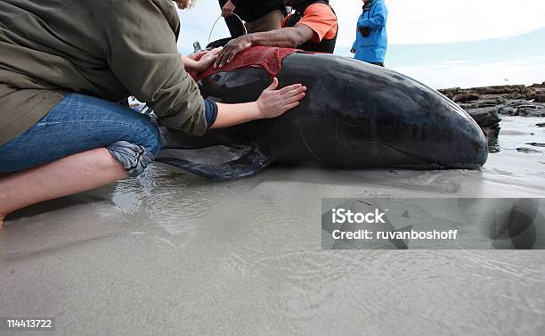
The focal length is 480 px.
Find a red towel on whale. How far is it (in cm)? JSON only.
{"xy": [253, 61], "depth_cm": 174.2}
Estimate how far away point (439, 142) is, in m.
1.641
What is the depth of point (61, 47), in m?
1.229
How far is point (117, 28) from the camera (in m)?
1.197
